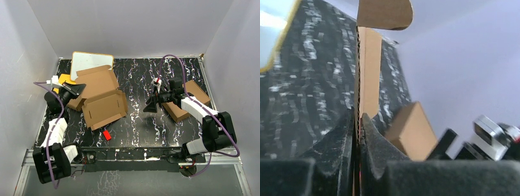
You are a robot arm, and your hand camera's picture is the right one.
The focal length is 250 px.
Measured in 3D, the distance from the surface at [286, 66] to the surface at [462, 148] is 36.9 centimeters.
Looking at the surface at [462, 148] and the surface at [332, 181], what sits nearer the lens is the surface at [332, 181].
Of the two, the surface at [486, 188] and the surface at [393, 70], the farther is the surface at [393, 70].
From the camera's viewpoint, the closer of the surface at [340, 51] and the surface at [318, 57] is the surface at [318, 57].
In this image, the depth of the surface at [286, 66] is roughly 43.1 centimeters.
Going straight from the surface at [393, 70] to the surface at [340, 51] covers 32.1 centimeters.
